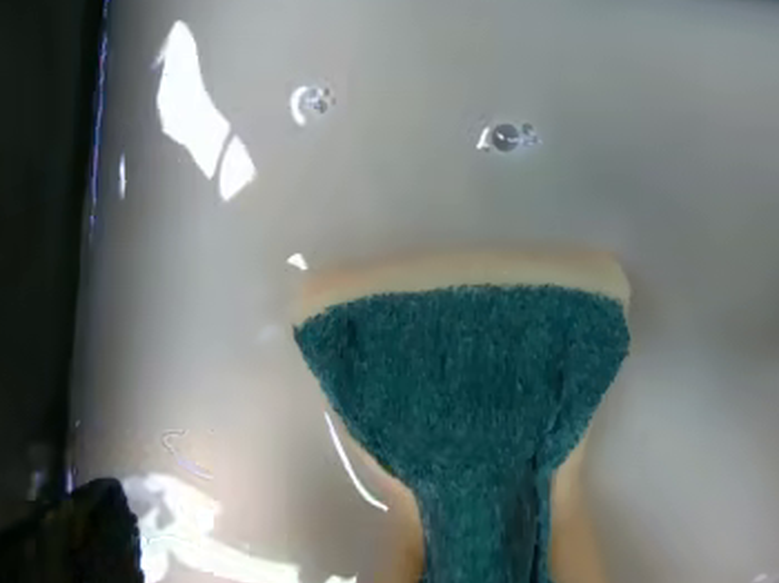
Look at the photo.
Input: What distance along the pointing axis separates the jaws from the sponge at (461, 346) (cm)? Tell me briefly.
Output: Close to 2.0 cm.
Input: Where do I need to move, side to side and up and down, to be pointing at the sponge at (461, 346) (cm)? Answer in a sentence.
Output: 0.5 cm left and 1.4 cm up should do it.
